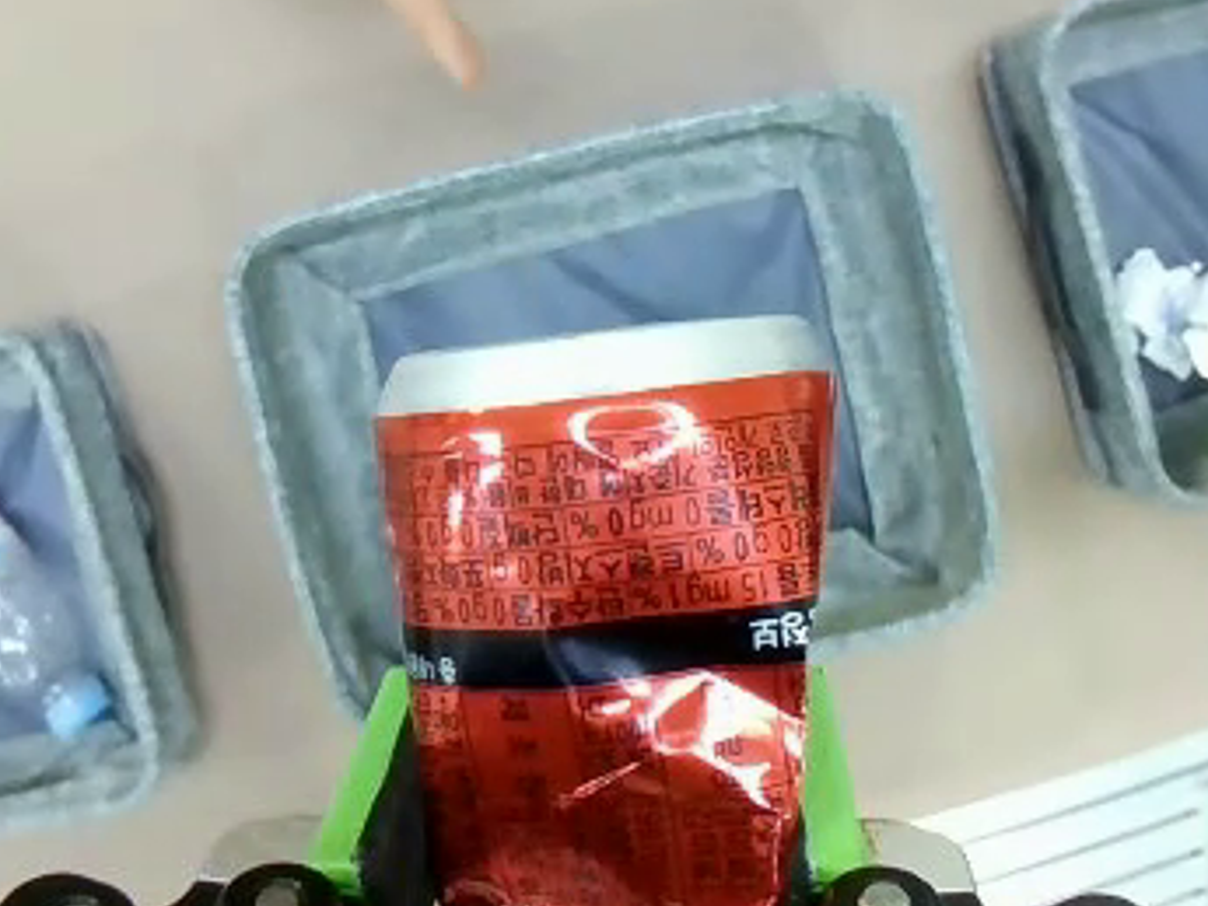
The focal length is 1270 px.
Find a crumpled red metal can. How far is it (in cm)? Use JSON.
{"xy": [614, 729], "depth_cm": 11.8}
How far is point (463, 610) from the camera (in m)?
0.12
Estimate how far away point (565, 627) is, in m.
0.12
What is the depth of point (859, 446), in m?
0.56
